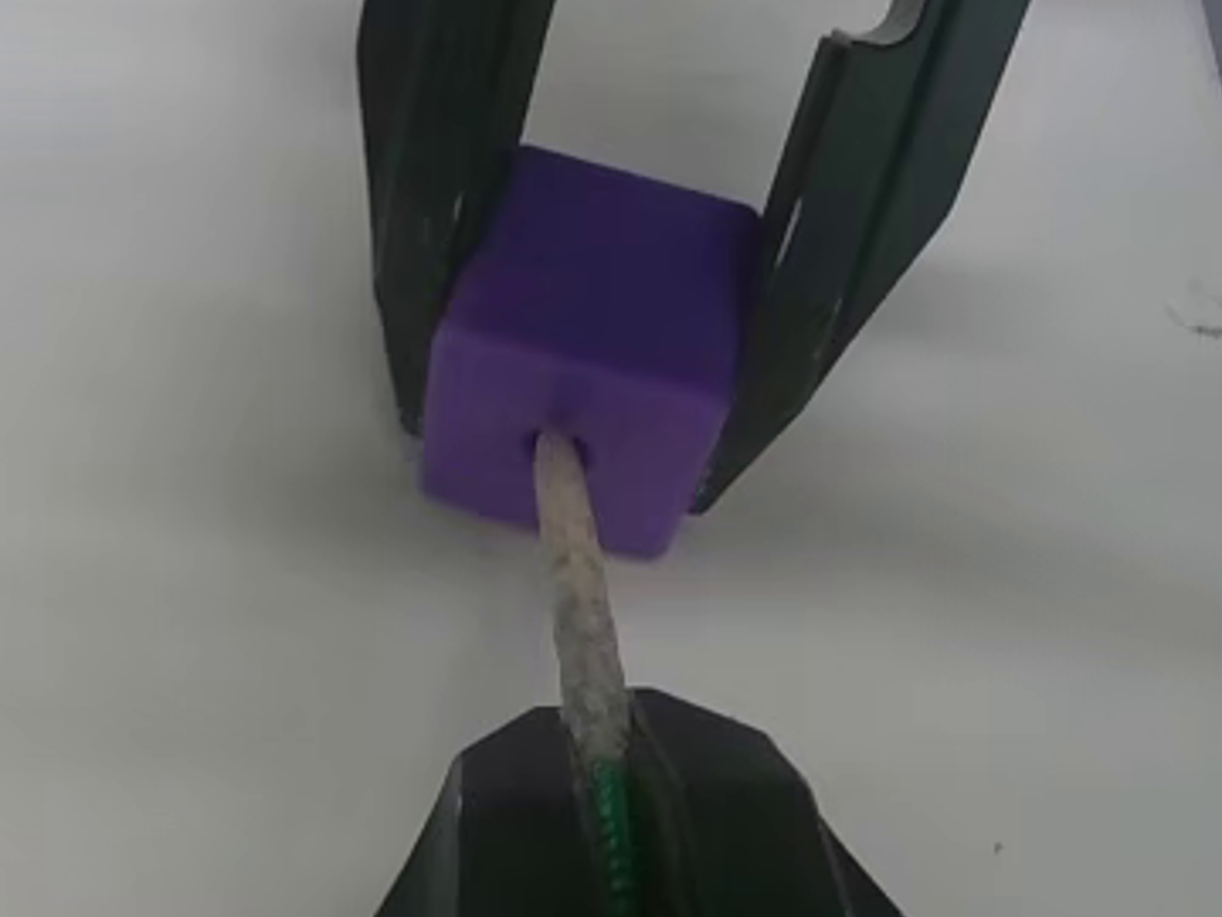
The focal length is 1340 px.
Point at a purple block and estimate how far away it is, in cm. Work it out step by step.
Location: (602, 300)
Opposite edges: (445, 313), (732, 393)
Apparent span = sqrt((732 - 445)**2 + (393 - 313)**2) = 298 px
Physical span ~ 2.9 cm
Distance from the camera = focal length * physical span / apparent span = 1340 * 2.9 / 298 = 13.0 cm
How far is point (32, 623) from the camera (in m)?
0.150
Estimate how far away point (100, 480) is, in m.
0.159
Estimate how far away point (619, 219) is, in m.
0.138
